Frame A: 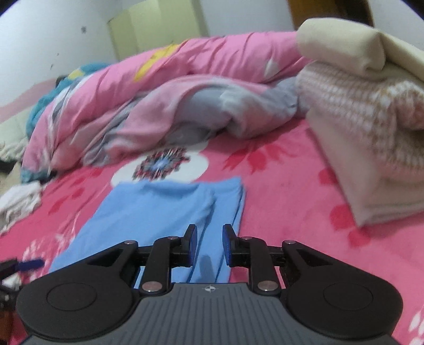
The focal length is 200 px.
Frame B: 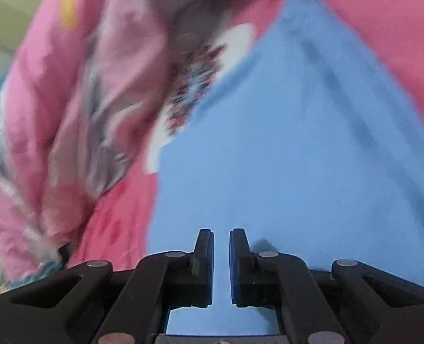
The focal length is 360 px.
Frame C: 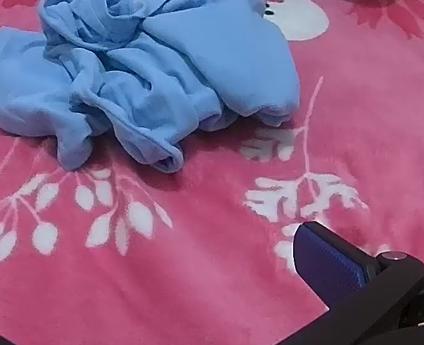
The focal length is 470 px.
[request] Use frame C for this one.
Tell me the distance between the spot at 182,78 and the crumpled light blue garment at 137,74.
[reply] approximately 3 centimetres
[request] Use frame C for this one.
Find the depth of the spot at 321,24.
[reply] approximately 44 centimetres
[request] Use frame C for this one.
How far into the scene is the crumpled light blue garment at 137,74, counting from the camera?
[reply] approximately 28 centimetres
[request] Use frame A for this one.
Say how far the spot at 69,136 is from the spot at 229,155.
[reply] approximately 48 centimetres
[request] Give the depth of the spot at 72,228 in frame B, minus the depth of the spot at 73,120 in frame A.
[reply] 21 centimetres
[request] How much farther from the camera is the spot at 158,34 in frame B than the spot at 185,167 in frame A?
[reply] 8 centimetres
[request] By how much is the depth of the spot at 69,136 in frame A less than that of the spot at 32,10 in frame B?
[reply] 140 centimetres
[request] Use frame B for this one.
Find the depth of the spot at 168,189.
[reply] approximately 33 centimetres
